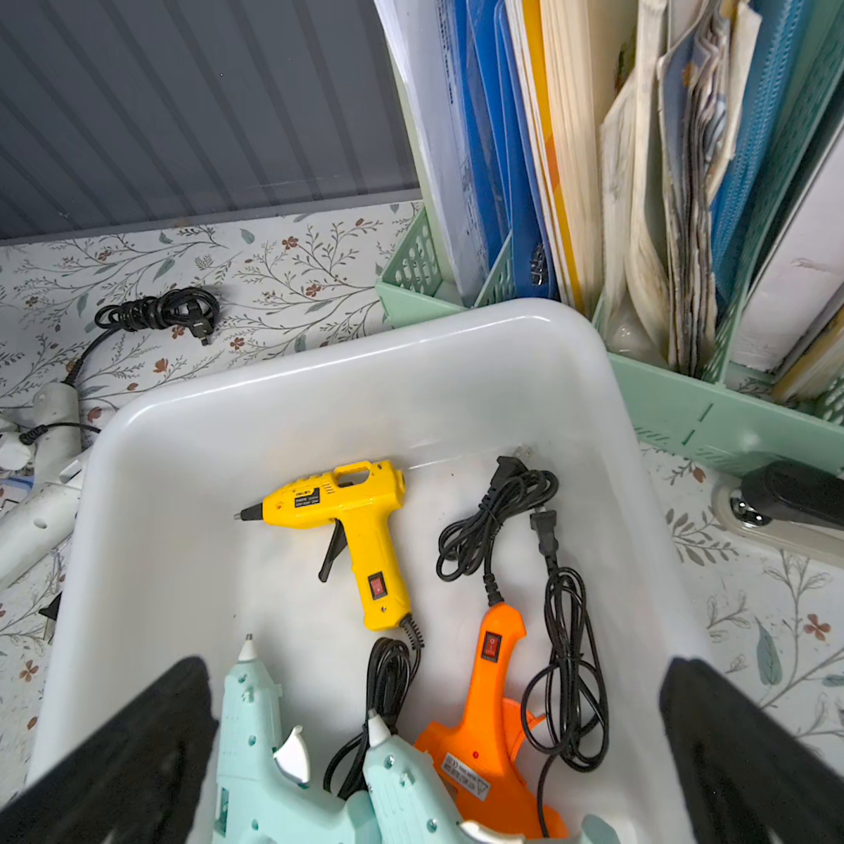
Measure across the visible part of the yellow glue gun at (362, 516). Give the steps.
True size ~ 8.5 cm
Edges: (322, 565), (400, 472)
Apparent size = sqrt((400 - 322)**2 + (565 - 472)**2) = 121 px
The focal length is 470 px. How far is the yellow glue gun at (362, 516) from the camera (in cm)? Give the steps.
Depth = focal length * true size / apparent size = 470 * 8.5 / 121 = 33.0 cm
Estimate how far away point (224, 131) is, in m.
0.53
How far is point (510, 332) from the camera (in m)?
0.29
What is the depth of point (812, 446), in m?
0.28
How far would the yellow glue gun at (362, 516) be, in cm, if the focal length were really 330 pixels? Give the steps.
Depth = focal length * true size / apparent size = 330 * 8.5 / 121 = 23.2 cm
